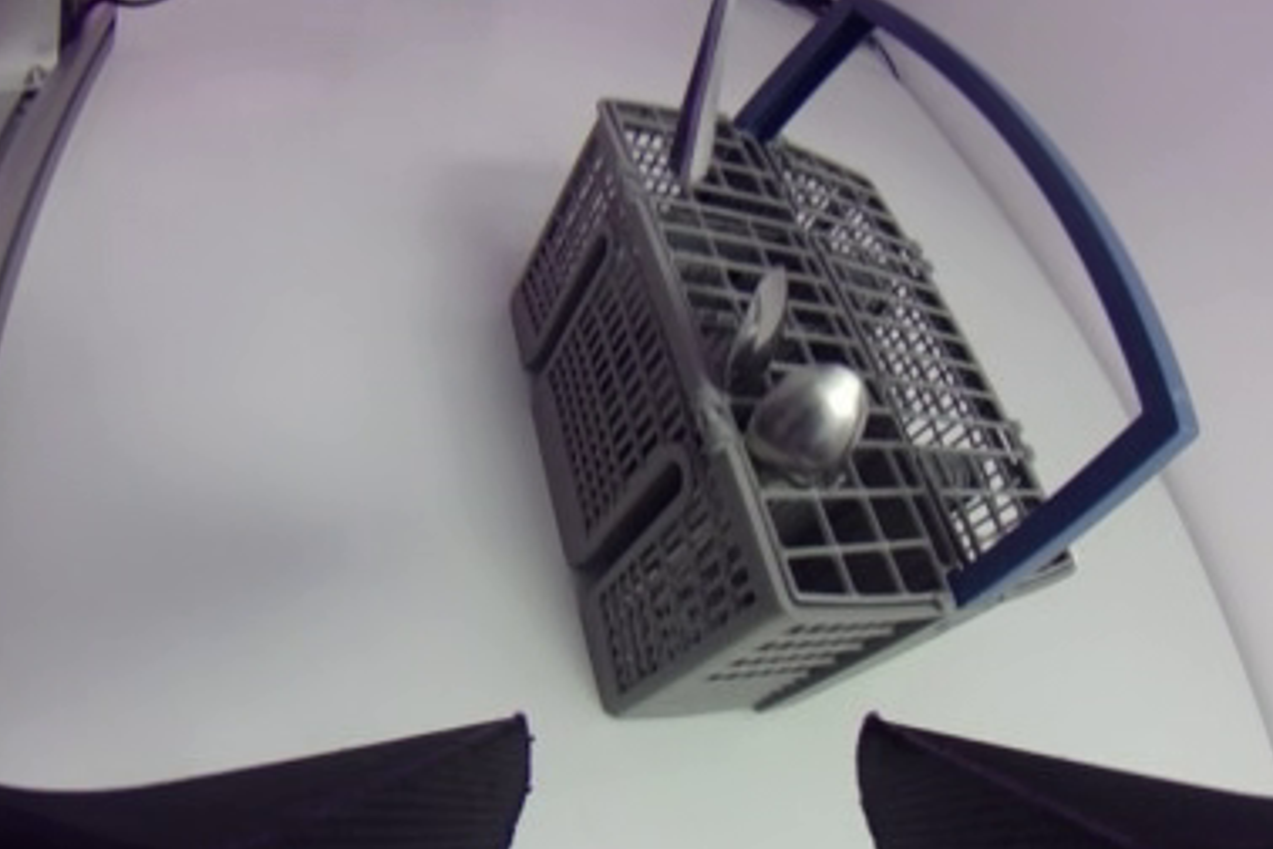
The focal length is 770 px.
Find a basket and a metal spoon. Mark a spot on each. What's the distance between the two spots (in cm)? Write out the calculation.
Basket: at (769, 577), depth ≈ 18.9 cm
Metal spoon: at (806, 422), depth ≈ 19.6 cm
Offset in the image plane ≈ 4.1 cm
Depth offset = 19.6 − 18.9 = 0.7 cm
Total distance = √(offset in the image plane² + depth offset²) = √(4.1² + 0.7²) = 4.2 cm
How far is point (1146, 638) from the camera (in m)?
0.515
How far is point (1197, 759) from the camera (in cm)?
48.3
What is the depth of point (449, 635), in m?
0.264
